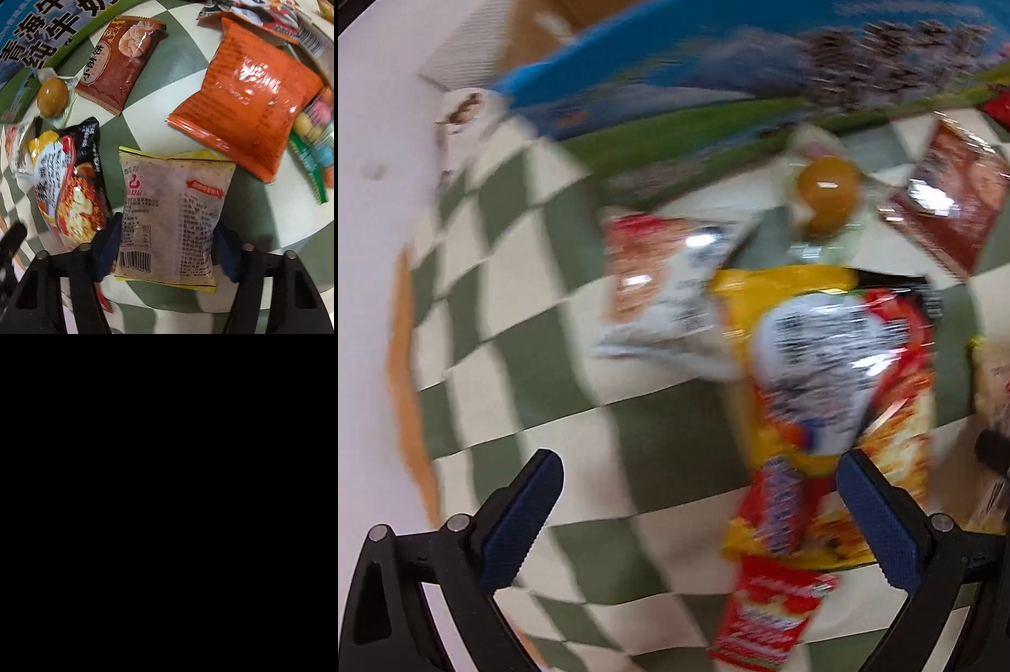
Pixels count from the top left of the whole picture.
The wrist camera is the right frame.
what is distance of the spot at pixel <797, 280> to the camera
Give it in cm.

The camera is 18.1 cm from the spot at pixel <797, 280>.

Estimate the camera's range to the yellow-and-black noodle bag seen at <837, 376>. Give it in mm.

162 mm.

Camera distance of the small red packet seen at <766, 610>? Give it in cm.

Close to 16.2 cm.

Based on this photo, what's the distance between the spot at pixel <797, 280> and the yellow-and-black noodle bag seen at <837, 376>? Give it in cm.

The distance is about 5.9 cm.

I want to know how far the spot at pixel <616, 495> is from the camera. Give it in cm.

The spot at pixel <616, 495> sits about 20.6 cm away.

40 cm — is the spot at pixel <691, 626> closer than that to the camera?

yep

